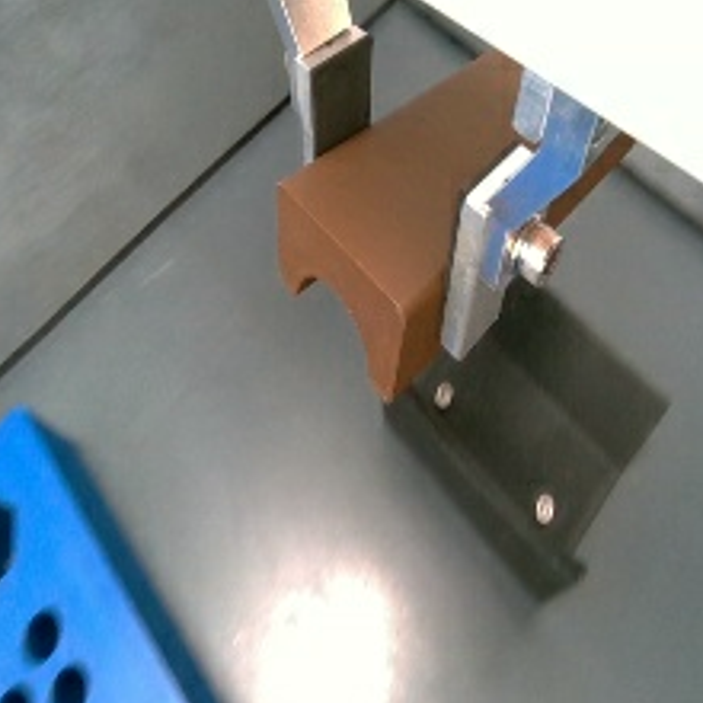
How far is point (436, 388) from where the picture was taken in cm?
31.4
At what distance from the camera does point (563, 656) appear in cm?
26.1
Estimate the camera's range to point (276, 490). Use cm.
30.8
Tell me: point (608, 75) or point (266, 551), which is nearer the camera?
point (608, 75)
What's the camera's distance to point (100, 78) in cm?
35.2
